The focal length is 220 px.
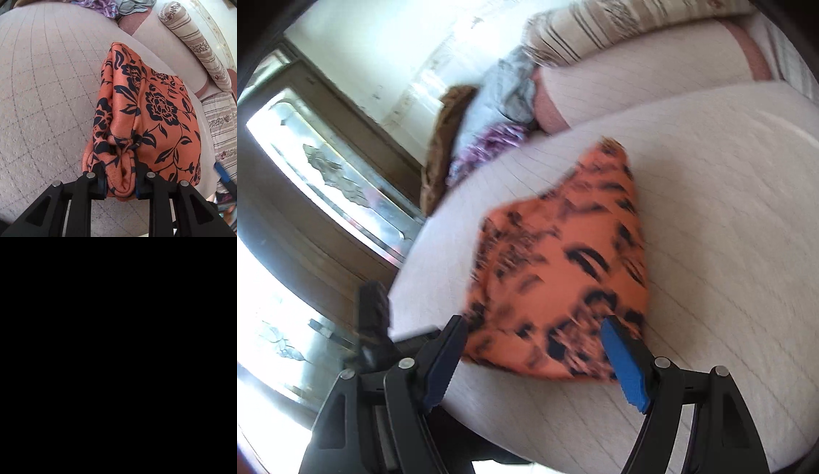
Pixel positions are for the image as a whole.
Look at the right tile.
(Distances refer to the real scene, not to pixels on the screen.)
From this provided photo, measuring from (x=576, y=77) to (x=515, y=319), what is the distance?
72.4 cm

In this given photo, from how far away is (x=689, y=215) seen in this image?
0.19 metres

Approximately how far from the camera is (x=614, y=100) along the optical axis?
18.61 inches

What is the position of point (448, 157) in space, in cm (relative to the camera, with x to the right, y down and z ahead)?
(-32.4, -38.2, 77.9)

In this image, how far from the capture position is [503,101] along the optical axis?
626 millimetres

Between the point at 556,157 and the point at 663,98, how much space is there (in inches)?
12.03

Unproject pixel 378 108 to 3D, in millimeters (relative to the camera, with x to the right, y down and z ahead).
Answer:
(-939, -893, 909)

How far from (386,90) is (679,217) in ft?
4.98

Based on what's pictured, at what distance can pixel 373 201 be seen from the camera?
39.28 inches

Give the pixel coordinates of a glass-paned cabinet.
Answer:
(332, 181)

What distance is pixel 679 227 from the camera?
0.19 m

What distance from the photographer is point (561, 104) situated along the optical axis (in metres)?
0.58

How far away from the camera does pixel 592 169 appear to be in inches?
10.39

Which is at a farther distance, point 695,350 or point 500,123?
point 500,123

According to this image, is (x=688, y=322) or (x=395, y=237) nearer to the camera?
(x=688, y=322)

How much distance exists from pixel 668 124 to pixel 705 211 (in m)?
0.22

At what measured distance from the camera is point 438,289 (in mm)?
405

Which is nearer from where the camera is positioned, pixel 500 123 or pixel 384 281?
pixel 500 123
